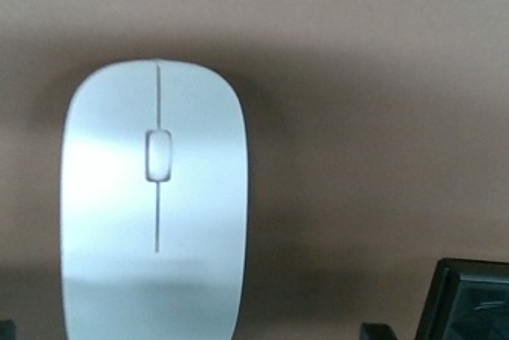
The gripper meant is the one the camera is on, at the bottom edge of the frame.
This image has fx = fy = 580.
[INFO] tool-frame up/down offset to the mouse near (x=153, y=215): up 3.2 cm
[INFO] tool tip to the mouse near (x=153, y=215) along axis: 1.1 cm
